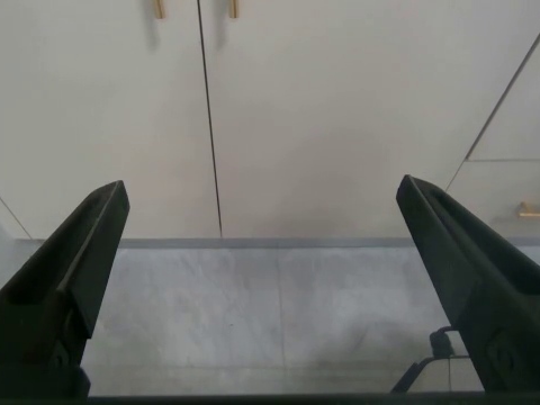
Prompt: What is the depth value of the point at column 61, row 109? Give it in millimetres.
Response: Around 483 mm.

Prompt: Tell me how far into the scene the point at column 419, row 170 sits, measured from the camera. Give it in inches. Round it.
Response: About 25 in.

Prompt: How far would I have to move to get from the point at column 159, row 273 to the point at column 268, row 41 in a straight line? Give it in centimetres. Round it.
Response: I'd say 53 cm.

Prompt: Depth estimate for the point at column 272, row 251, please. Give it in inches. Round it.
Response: About 33 in.

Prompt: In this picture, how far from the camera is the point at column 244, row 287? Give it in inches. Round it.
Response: 30 in from the camera.

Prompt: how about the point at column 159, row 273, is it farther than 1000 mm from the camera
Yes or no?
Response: No

